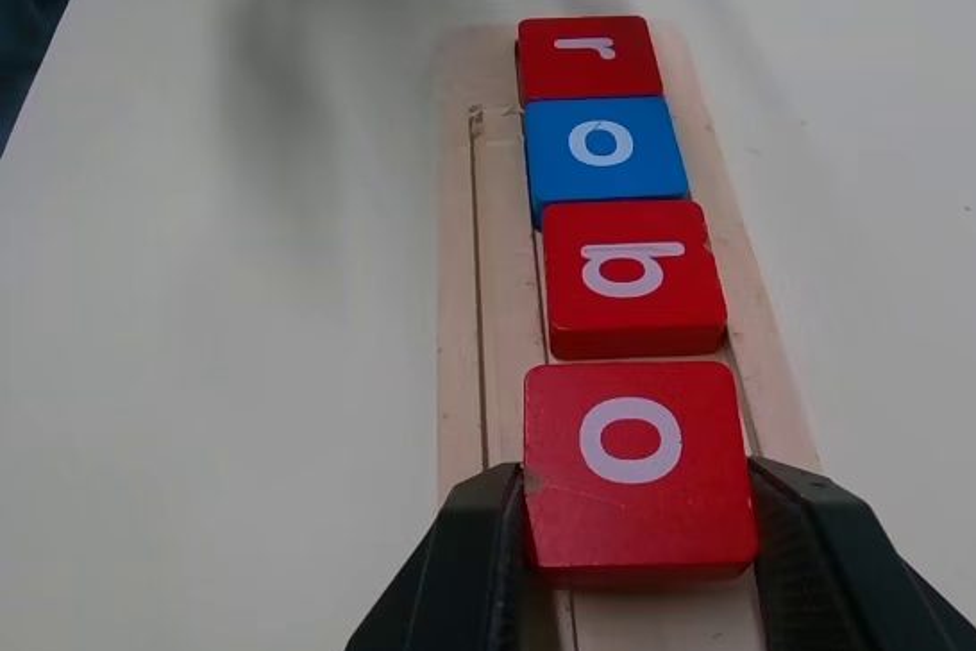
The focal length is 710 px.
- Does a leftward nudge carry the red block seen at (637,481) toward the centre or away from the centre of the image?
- Toward the centre.
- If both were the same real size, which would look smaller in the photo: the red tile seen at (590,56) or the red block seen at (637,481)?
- The red tile.
